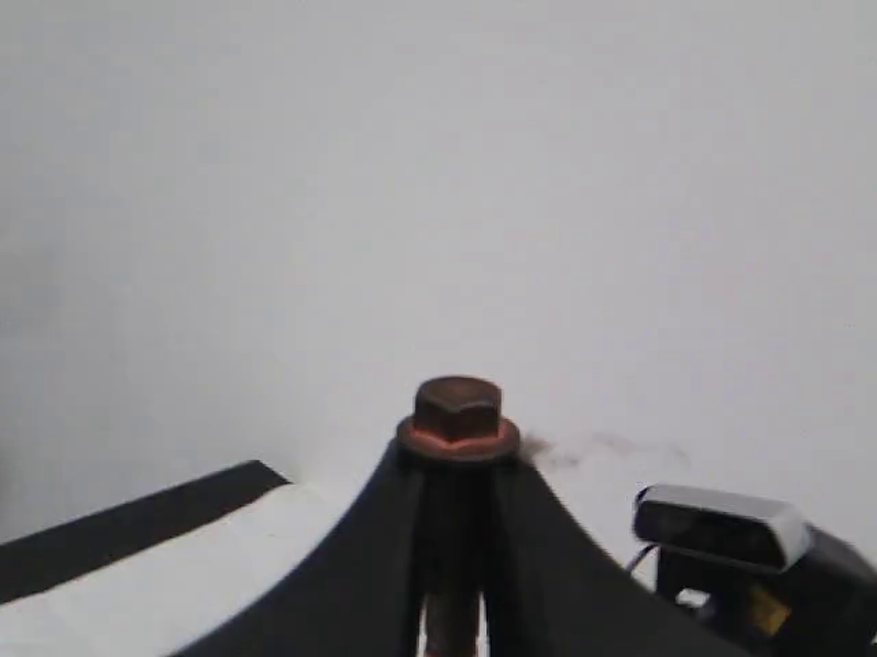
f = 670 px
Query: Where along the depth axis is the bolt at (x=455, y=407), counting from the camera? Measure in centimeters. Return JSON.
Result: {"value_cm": 10.2}
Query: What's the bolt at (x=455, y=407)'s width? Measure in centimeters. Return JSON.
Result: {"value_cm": 1.3}
